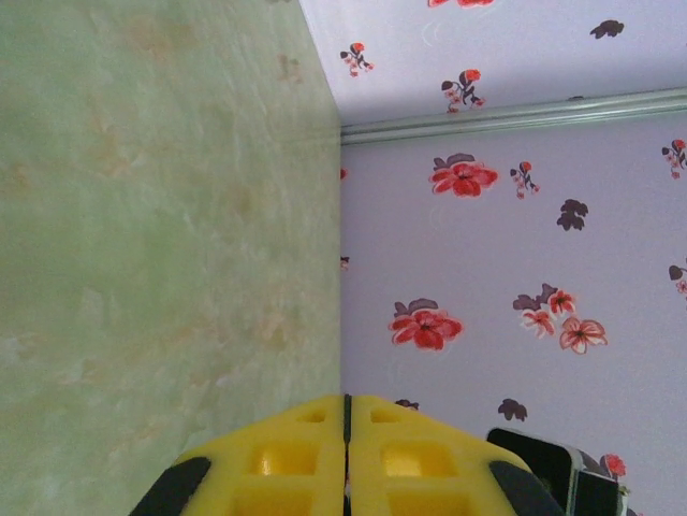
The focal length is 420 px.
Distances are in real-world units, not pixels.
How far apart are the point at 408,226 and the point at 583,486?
580 millimetres

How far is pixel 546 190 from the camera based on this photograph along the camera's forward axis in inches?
28.40

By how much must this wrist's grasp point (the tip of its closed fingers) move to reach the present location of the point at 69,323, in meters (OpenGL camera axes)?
(-0.108, 0.004, -0.068)

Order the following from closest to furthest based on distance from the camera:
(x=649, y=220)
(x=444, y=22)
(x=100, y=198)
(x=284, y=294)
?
(x=100, y=198)
(x=284, y=294)
(x=444, y=22)
(x=649, y=220)

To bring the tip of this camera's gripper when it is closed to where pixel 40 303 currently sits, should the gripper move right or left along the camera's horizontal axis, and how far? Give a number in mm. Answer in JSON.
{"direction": "left", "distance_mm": 111}

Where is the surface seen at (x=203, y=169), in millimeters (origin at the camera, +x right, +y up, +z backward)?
(-91, 57, -273)

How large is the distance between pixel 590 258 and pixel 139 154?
27.31 inches

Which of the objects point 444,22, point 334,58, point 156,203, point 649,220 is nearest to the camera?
point 156,203

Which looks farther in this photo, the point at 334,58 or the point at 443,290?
the point at 443,290

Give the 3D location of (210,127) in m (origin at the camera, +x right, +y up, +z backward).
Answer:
(-0.090, 0.089, -0.286)

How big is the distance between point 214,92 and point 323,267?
1.056ft

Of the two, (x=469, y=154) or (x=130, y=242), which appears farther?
(x=469, y=154)

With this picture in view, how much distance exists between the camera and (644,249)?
0.67m

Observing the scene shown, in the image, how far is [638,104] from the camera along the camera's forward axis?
0.71 meters

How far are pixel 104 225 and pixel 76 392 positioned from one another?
0.07 metres

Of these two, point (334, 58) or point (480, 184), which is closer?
point (334, 58)

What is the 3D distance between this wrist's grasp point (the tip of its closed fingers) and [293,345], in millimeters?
350

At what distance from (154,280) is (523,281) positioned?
61.9 cm

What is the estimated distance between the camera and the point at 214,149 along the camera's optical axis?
29.0cm

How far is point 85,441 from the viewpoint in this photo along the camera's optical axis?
0.550ft

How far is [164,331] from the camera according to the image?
223 mm

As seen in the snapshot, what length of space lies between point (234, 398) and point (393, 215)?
524mm

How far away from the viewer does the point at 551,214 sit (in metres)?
0.71

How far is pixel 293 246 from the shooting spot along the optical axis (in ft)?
1.49

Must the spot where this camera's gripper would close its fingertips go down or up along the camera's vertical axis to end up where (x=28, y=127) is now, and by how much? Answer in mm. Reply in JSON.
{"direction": "up", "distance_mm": 77}

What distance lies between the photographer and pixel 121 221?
0.20 meters

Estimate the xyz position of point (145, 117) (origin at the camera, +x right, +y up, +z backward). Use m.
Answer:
(-0.102, 0.072, -0.216)
